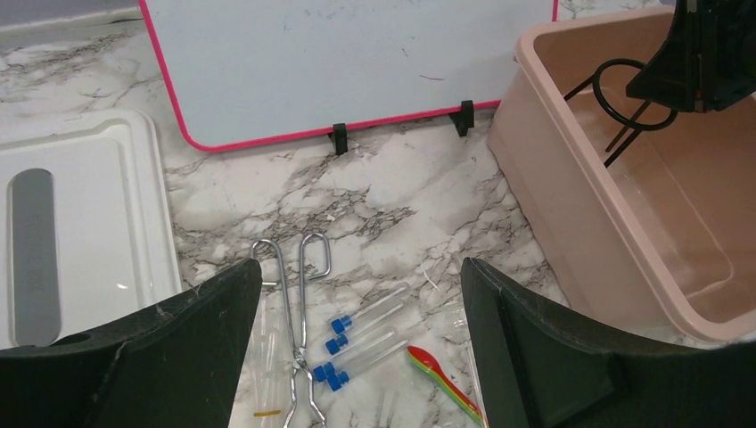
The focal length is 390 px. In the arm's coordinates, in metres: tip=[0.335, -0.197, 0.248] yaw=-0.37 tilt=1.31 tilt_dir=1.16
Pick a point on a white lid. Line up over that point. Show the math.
White lid: pixel (79, 160)
Spot straight below the gripper: (334, 343)
Gap right in the image ≈ -0.256 m
Gap up in the image ≈ 0.165 m
Image right, in the arm's axes = (cos(yaw), sin(yaw)) = (cos(-0.37), sin(-0.37)) = (0.932, -0.362)
Image up, in the arm's axes = (-sin(yaw), cos(yaw)) = (0.362, 0.932)
Move = gap right × image right + gap up × image up = -0.256 × (0.932, -0.362) + 0.165 × (0.362, 0.932) = (-0.179, 0.246) m
New position = tip + move = (0.335, -0.197) + (-0.179, 0.246) = (0.156, 0.049) m
Length of the move = √((-0.179)² + 0.246²) = 0.304 m
Already lined up (within 0.02 m)? 0.304 ≥ 0.02, so no
